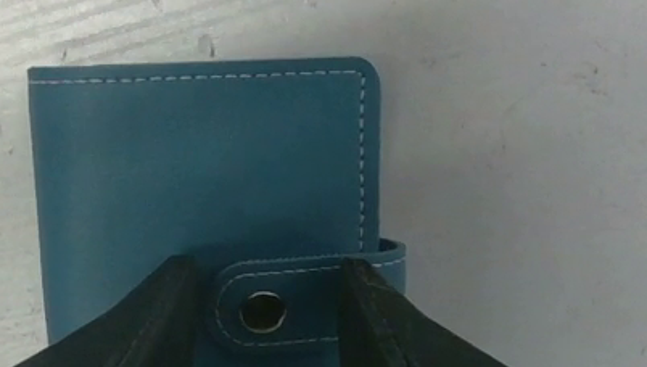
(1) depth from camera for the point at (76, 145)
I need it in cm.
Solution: Somewhere near 13.9 centimeters.
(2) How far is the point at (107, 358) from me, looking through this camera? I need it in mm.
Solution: I'd say 87 millimeters.
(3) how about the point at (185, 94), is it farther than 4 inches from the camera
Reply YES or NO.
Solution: YES
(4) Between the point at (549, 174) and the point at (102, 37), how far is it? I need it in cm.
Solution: The distance is about 11.0 centimeters.
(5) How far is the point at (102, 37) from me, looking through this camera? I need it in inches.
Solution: Roughly 6.1 inches from the viewpoint.
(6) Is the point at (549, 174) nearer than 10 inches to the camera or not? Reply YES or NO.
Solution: YES
